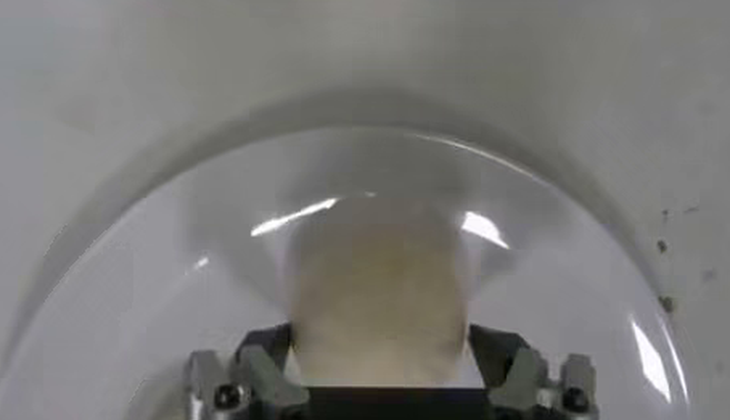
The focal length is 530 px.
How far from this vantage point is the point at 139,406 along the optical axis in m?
0.23

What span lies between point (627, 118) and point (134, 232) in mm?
244

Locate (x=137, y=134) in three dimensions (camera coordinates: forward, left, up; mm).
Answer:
(236, 103, 34)

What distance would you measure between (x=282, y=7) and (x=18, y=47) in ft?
0.39

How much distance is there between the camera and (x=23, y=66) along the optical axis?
23.0cm

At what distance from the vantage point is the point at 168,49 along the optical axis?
0.24 m

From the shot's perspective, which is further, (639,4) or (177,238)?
(639,4)

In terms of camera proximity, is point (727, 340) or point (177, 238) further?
point (727, 340)

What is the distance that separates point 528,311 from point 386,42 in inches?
5.73

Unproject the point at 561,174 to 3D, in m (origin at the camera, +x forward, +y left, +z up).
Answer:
(0.264, -0.098, 0.018)

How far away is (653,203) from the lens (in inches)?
10.69

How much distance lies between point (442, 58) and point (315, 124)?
0.07 meters

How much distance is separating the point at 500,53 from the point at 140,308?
20.6cm

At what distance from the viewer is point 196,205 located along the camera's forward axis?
0.742ft

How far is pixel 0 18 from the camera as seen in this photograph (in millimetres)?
229

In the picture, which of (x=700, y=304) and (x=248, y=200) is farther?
(x=700, y=304)

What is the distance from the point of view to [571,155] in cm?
26.5

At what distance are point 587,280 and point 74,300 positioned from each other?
23.3cm

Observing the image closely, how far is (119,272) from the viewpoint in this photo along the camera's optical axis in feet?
0.72

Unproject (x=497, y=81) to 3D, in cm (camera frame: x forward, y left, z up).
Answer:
(26.0, -6.5, 6.3)

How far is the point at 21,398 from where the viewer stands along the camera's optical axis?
0.22 m
